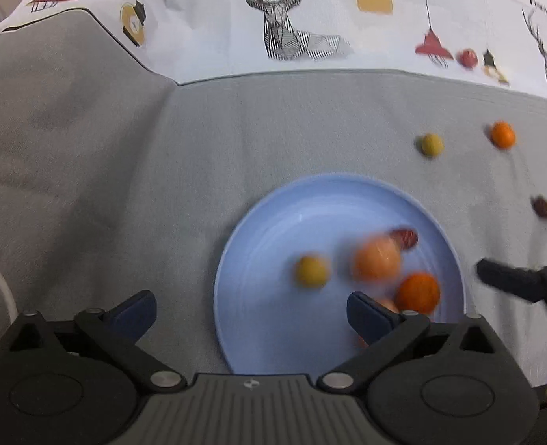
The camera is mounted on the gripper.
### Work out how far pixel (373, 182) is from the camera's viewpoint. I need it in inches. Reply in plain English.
The camera is separated from pixel (373, 182) by 9.4 inches.

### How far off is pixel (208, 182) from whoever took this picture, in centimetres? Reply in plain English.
The z-distance from the camera to pixel (208, 182) is 26.5 centimetres.

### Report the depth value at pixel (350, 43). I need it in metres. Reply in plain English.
In this image, the depth of pixel (350, 43) is roughly 0.362 metres.

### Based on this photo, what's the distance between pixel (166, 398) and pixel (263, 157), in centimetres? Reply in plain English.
The distance of pixel (166, 398) from pixel (263, 157) is about 25.1 centimetres.

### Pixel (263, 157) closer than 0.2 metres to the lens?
no

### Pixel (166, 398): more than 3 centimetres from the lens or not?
yes

